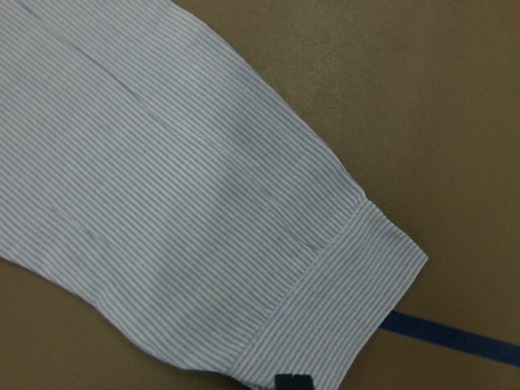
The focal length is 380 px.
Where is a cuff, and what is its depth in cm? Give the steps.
Location: (314, 333)
Opposite edges: (286, 373), (400, 230)
Apparent size = sqrt((400 - 286)**2 + (373 - 230)**2) = 183 px
True size ~ 8.6 cm
Distance = focal length * true size / apparent size = 380 * 8.6 / 183 = 17.9 cm
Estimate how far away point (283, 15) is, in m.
0.199
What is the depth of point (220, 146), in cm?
18.7
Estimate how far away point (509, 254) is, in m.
0.188
